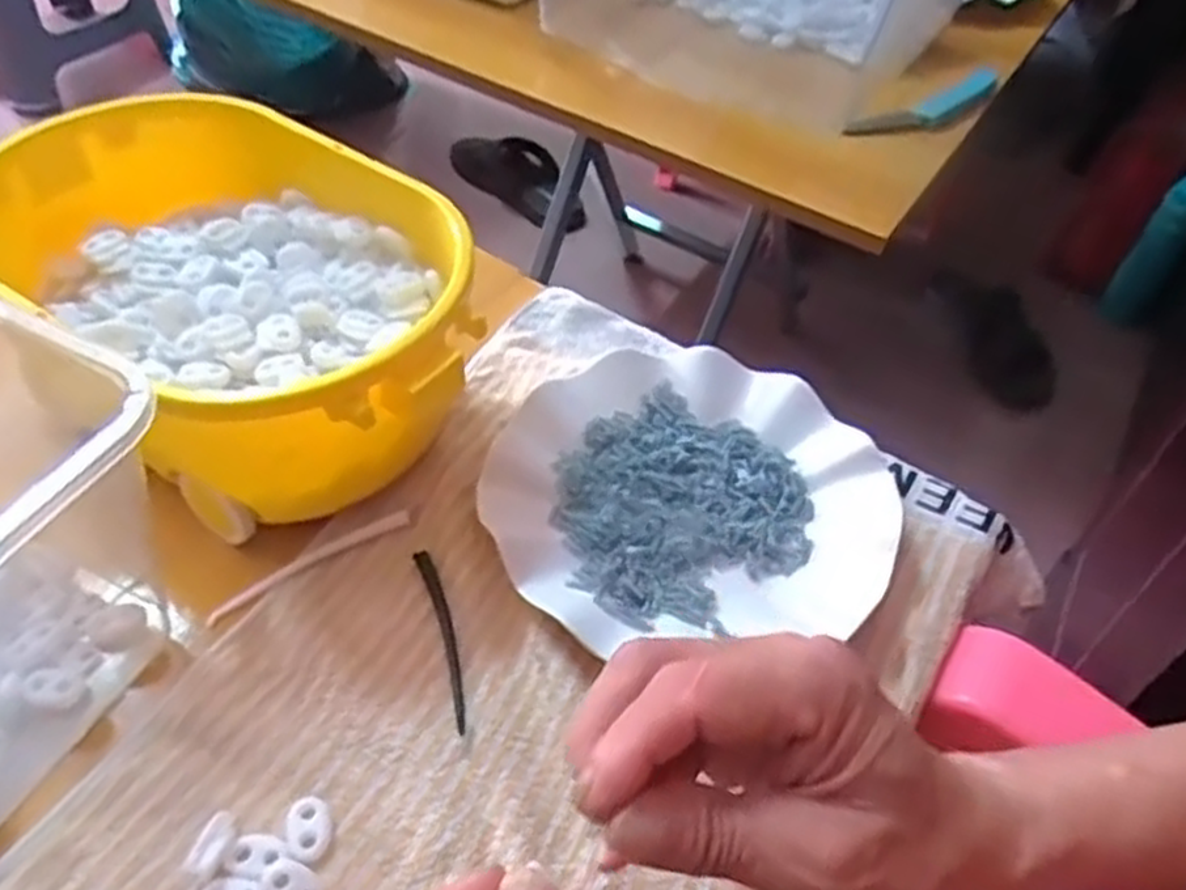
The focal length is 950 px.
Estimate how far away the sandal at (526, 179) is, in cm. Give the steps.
Edge pixels: (456, 141), (586, 223)
Actual size ≈ 23.1 cm
Size in pixels = √((586 − 456)² + (223 − 141)²) = 154 px
Distance = focal length × actual size ÷ size in pixels = 950 × 23.1 ÷ 154 = 142.5 cm
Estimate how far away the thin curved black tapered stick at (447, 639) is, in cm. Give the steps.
Edge pixels: (417, 551), (465, 735)
Actual size ≈ 8.0 cm
Size in pixels = √((465 − 417)² + (735 − 551)²) = 190 px
Distance = focal length × actual size ÷ size in pixels = 950 × 8.0 ÷ 190 = 40.0 cm
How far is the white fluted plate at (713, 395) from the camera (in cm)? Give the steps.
Edge pixels: (475, 501), (900, 501)
Actual size ≈ 20.2 cm
Size in pixels = 900 − 475 = 425 px
Distance = focal length × actual size ÷ size in pixels = 950 × 20.2 ÷ 425 = 45.2 cm
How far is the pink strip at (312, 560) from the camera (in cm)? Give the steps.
Edge pixels: (207, 617), (408, 511)
Actual size ≈ 10.0 cm
Size in pixels = √((408 − 207)² + (617 − 511)²) = 227 px
Distance = focal length × actual size ÷ size in pixels = 950 × 10.0 ÷ 227 = 41.9 cm
